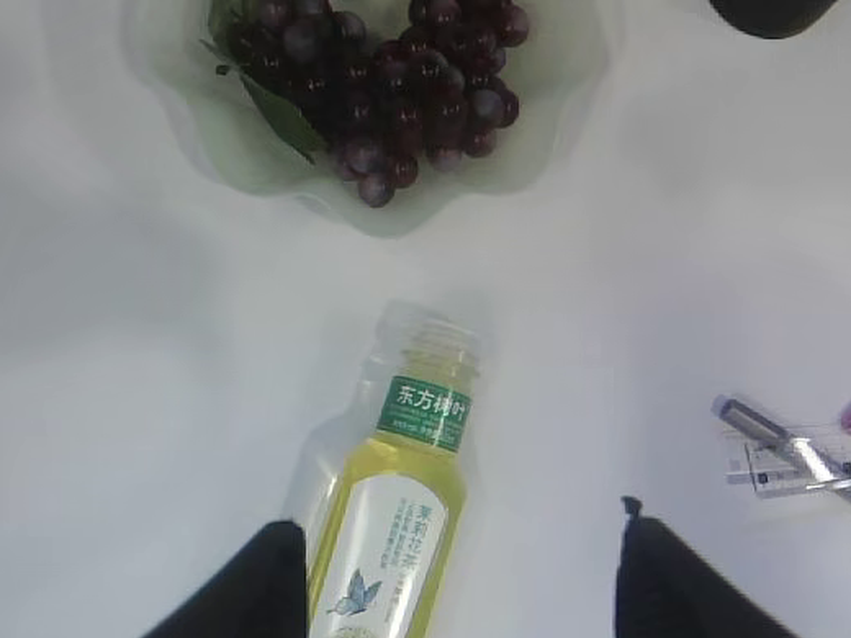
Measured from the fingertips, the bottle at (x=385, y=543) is 236 mm away.
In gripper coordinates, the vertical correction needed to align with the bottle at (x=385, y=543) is 125 mm down.
